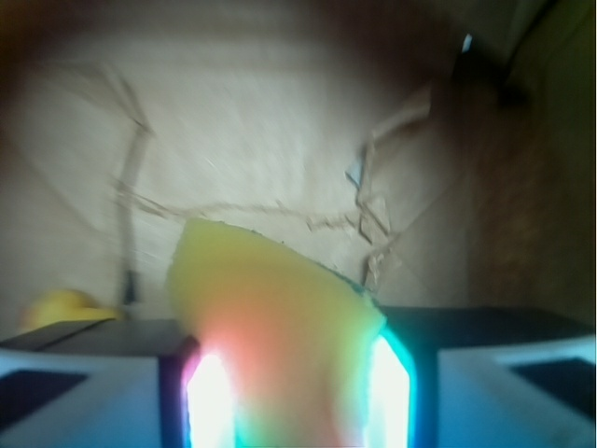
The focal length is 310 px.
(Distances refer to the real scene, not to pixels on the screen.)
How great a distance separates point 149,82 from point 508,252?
0.588 ft

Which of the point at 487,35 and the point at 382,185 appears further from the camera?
the point at 382,185

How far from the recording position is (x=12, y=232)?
12.7cm

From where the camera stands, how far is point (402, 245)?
143 millimetres

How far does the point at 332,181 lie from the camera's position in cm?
14.2

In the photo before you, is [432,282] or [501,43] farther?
[432,282]

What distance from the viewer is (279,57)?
0.138 m

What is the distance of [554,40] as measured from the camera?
73 mm

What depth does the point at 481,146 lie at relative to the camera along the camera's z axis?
13.5 cm

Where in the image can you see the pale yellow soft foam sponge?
[280,327]

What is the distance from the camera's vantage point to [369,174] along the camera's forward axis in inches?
5.58

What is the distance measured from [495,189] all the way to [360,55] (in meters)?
0.087

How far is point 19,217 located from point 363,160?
157 mm

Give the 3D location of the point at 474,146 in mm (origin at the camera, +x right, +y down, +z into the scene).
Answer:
(88, -38, 138)

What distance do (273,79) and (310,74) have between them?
0.017 metres

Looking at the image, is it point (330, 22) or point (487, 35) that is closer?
point (487, 35)

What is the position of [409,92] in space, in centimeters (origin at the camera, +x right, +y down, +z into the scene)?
(5.9, -6.4, 14.1)

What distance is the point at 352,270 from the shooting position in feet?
0.470
